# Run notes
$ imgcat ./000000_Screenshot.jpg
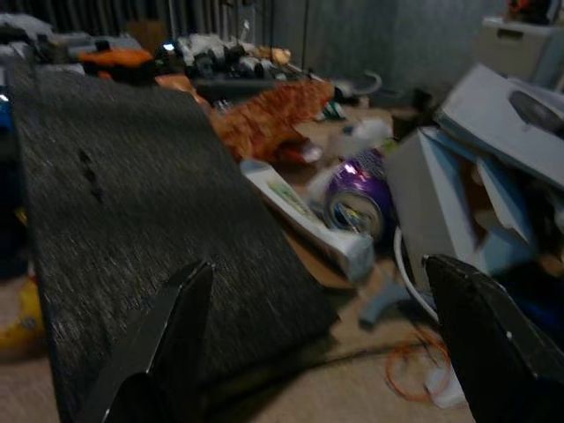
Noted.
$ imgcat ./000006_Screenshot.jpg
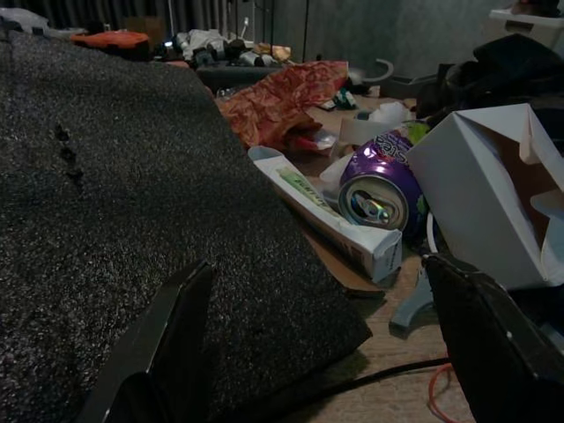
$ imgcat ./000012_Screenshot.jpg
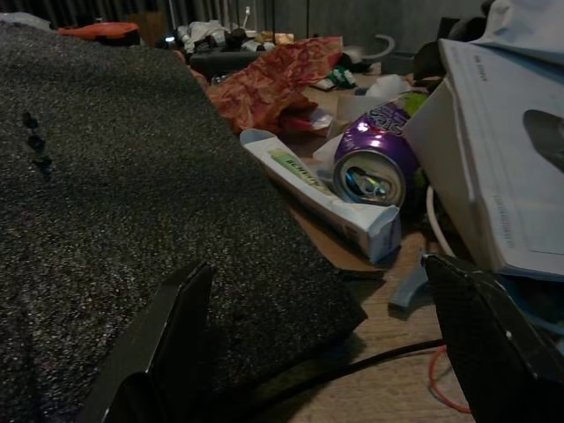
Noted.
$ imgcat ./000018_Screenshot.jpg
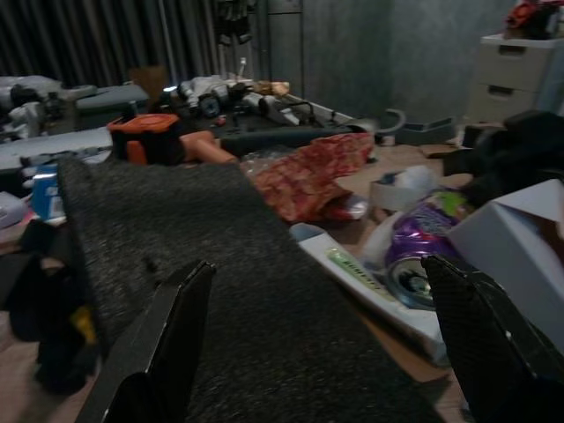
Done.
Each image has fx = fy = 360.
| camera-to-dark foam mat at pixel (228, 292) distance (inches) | 7.9 |
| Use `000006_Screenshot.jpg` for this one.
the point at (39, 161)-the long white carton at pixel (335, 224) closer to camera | point at (39, 161) |
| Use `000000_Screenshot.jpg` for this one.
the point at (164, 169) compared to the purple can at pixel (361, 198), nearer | point at (164, 169) |
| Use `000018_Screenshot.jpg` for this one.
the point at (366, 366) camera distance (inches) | 7.7 |
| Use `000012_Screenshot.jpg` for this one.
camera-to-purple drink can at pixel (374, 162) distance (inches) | 8.9 |
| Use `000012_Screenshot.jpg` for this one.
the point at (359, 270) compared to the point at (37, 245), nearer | point at (37, 245) |
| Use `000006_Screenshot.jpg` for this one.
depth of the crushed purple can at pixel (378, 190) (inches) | 9.5 |
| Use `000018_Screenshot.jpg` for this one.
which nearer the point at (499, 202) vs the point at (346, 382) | point at (346, 382) |
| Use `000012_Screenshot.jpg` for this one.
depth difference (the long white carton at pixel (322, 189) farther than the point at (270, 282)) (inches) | 2.7 |
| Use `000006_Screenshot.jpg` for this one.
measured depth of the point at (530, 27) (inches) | 44.2 |
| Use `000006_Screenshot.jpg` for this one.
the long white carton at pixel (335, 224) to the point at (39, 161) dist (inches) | 6.2 |
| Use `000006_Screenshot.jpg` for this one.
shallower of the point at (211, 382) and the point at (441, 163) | point at (211, 382) |
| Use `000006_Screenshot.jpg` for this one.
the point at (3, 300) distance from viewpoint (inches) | 4.3 |
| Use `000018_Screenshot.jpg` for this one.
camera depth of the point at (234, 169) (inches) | 11.7 |
